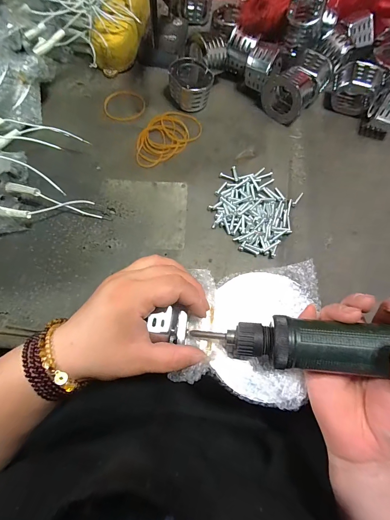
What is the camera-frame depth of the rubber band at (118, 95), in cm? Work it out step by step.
Opposite edges: (103, 106), (145, 106)
Actual span across the view ≈ 5.8 cm
Span in the image = 145 - 103 = 42 px
Focal length ≈ 270 px
Distance from the camera = focal length * actual span / span in the image = 270 * 5.8 / 42 = 37.3 cm
